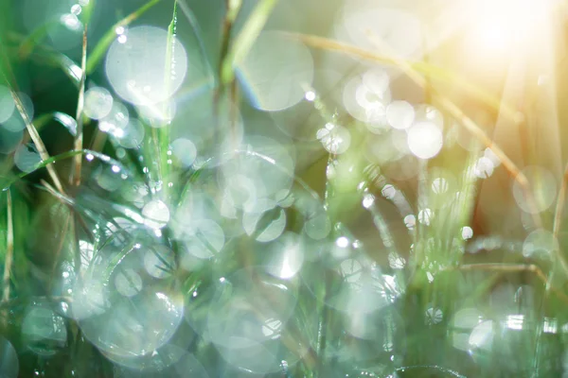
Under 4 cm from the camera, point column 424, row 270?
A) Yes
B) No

B)

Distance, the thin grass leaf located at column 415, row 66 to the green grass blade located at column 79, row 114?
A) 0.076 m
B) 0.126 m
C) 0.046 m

C)

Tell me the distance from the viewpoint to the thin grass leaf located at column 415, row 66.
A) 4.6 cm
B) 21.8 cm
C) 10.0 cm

C)

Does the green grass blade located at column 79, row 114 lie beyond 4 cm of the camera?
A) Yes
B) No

A)

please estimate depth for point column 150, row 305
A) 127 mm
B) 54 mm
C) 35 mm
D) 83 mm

D)

